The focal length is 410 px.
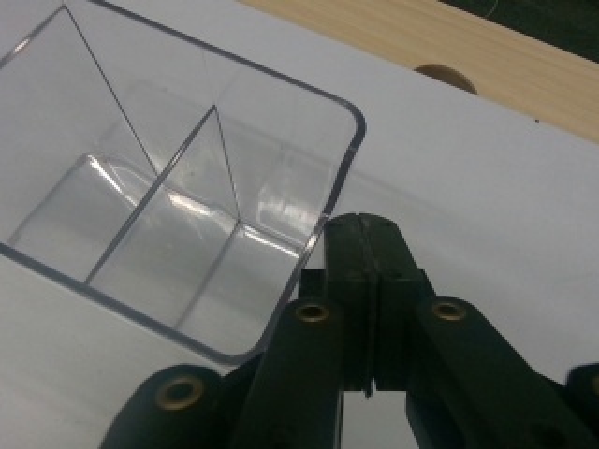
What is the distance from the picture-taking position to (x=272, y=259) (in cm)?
18.5

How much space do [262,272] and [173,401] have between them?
0.414 feet

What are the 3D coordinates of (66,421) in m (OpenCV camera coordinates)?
(-0.087, 0.074, 0.156)

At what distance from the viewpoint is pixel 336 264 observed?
8.5 cm

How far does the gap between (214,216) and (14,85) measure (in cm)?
13.1

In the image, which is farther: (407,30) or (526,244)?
(407,30)

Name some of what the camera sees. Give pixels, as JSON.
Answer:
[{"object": "clear organizer box", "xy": [158, 188]}]

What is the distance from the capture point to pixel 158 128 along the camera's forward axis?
0.691 ft

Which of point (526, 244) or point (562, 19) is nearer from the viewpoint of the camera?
point (526, 244)

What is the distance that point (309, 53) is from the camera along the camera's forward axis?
0.778ft

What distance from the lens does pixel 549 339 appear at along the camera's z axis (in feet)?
0.574

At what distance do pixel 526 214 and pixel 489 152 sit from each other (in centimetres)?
3.9

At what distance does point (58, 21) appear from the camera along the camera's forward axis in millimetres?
235

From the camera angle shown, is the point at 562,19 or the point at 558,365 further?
the point at 562,19

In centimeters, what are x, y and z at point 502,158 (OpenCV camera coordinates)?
(10.9, -3.6, 21.2)

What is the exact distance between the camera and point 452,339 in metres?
0.063

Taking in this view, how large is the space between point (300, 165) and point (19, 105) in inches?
5.74

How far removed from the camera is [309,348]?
6.4cm
